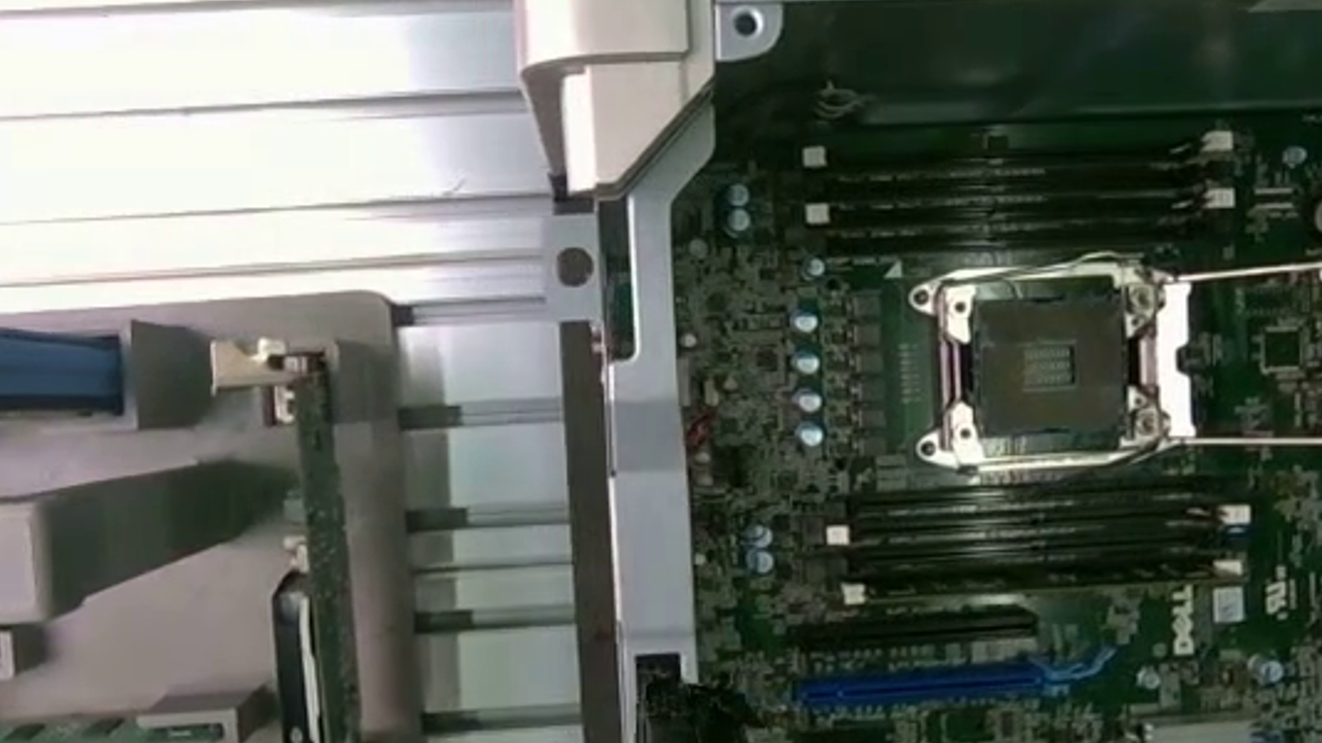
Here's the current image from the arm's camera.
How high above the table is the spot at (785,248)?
roughly 0.017 metres
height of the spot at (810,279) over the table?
roughly 0.018 metres
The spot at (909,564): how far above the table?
roughly 0.019 metres
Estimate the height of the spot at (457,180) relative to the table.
roughly 0.000 metres
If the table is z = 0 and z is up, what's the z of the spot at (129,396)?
roughly 0.045 metres
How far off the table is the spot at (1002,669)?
roughly 0.018 metres
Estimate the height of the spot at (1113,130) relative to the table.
roughly 0.017 metres
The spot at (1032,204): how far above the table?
roughly 0.017 metres
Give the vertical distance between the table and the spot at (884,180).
roughly 0.020 metres
